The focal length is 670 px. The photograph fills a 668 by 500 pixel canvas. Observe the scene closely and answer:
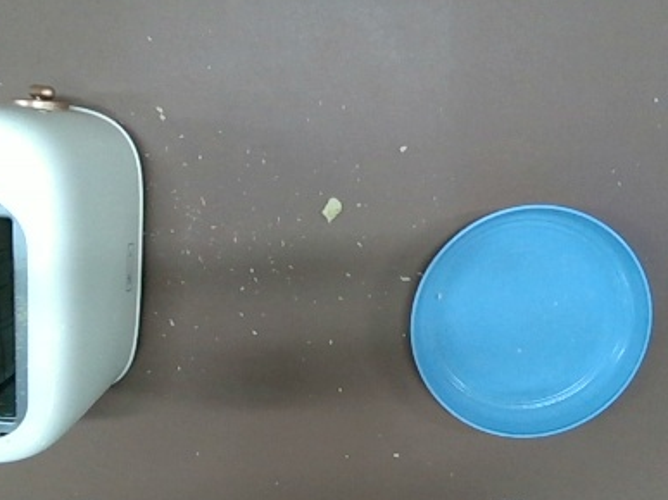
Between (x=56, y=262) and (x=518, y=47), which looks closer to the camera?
(x=56, y=262)

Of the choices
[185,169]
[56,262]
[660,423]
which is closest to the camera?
[56,262]

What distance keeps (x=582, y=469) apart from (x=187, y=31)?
505mm

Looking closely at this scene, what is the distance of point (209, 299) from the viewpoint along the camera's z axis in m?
0.565

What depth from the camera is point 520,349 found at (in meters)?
0.566

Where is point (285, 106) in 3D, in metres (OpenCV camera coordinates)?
(-0.038, -0.114, 0.535)

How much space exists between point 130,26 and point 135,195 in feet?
0.436

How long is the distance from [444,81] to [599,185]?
0.154m

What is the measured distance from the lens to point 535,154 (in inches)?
21.30

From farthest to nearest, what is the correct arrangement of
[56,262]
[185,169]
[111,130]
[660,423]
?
[660,423]
[185,169]
[111,130]
[56,262]

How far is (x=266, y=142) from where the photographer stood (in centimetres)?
54.1

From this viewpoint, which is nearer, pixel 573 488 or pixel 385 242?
pixel 385 242

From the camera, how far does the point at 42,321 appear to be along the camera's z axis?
1.316 feet

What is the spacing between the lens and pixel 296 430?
23.09 inches

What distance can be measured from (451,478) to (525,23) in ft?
1.287

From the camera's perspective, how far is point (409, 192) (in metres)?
0.548

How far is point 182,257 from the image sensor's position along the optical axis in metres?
0.559

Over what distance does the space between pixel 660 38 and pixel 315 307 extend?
0.351m

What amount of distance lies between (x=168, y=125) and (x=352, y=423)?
29.7 centimetres

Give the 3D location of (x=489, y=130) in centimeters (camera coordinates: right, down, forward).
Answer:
(12.5, -9.6, 53.8)

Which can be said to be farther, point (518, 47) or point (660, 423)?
point (660, 423)

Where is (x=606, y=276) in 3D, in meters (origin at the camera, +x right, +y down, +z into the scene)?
(0.226, 0.022, 0.549)

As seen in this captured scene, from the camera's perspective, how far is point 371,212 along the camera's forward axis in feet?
1.807
